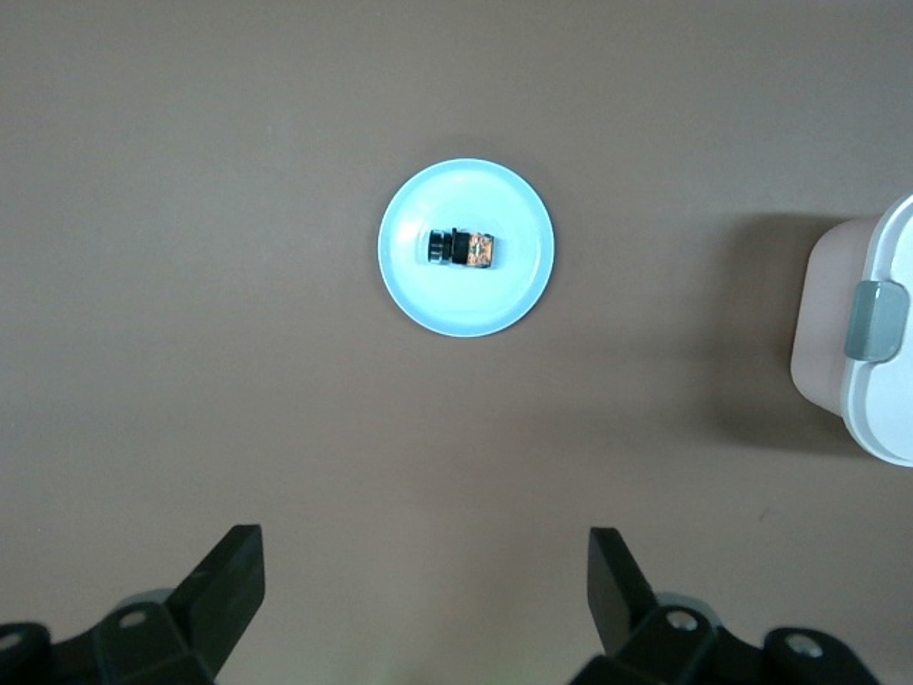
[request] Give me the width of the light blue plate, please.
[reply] The light blue plate: about 7.3 inches.
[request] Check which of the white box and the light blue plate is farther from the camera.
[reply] The more distant is the light blue plate.
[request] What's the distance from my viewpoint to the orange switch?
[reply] Maybe 22.3 inches.
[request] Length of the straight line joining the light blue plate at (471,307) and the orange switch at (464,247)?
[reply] I'd say 2.7 inches.
